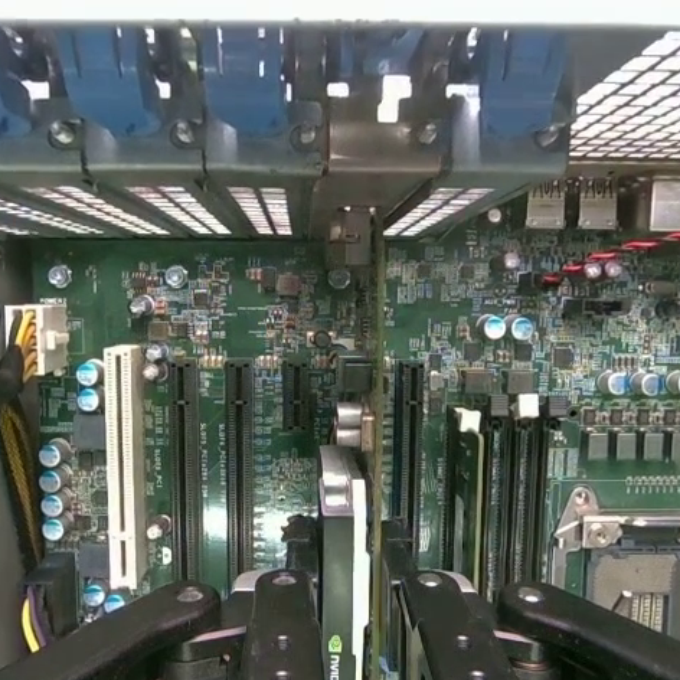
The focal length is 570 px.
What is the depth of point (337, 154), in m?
0.098
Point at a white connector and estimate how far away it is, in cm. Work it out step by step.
Position in the image: (51, 334)
Opposite edges: (36, 304), (36, 375)
Apparent span = 375 − 304 = 71 px
True span ≈ 2.3 cm
Distance from the camera = focal length × true span / apparent span = 570 × 2.3 / 71 = 18.5 cm
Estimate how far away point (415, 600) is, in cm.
10.3
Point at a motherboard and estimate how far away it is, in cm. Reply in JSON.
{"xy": [576, 417], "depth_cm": 21.1}
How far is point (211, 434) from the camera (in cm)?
20.9
